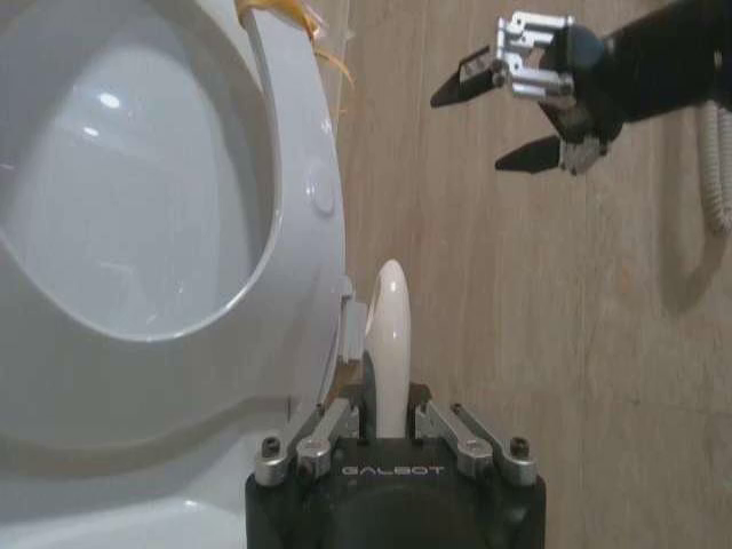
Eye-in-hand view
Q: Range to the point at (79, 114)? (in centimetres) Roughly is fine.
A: about 32 cm
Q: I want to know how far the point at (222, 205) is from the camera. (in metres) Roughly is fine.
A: about 0.41 m
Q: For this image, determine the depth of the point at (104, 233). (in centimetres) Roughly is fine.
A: about 32 cm
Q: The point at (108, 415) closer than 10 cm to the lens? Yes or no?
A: no
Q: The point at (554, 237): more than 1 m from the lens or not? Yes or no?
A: no
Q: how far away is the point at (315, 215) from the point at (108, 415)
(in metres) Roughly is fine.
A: about 0.21 m
